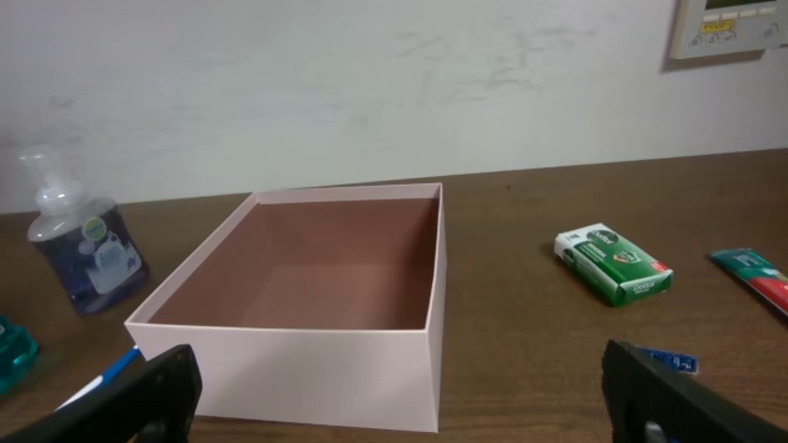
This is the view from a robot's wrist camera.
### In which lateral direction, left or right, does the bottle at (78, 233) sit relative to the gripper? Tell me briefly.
The bottle at (78, 233) is positioned to the gripper's left.

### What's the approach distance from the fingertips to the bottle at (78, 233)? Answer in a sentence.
Counting only the direction the gripper points, the bottle at (78, 233) is ahead of the jaw tips by 27.7 cm.

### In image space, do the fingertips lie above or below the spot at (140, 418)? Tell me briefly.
The fingertips appear above the spot at (140, 418) in the picture.

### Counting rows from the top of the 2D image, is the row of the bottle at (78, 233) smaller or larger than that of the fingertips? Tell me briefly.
The row number is smaller for the bottle at (78, 233).

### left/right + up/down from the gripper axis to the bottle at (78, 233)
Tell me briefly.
Move the gripper 31.1 cm left and 10.3 cm down.

